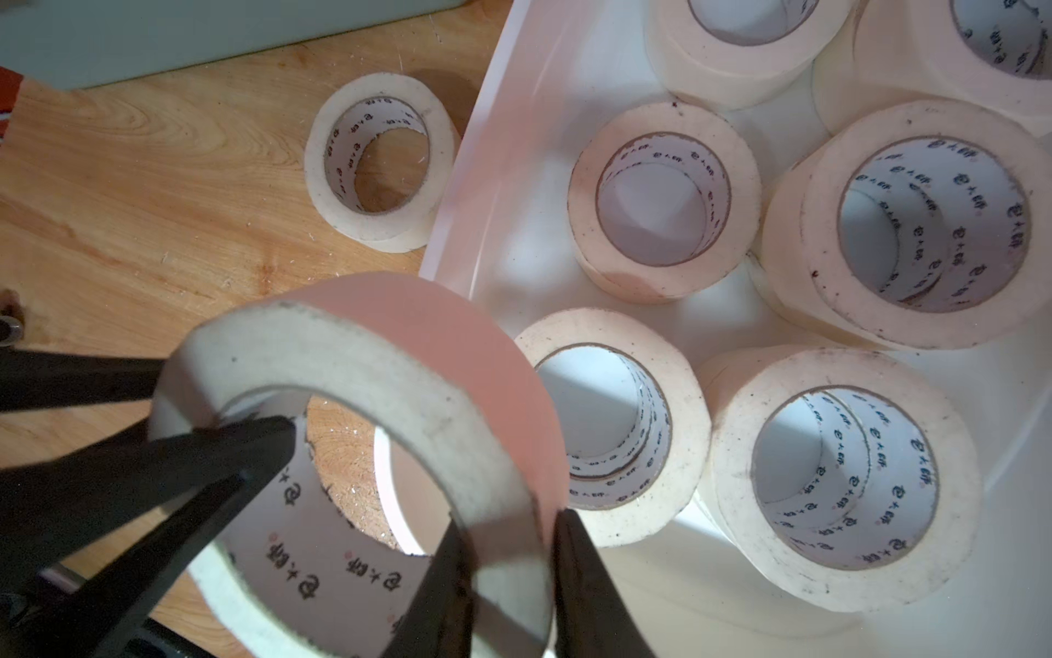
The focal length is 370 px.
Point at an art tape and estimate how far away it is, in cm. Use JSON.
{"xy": [904, 252], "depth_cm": 23.4}
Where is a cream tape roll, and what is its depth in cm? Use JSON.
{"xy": [841, 487], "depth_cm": 21.9}
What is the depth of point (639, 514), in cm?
18.7
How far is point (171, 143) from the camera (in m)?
0.330
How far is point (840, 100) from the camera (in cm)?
23.2
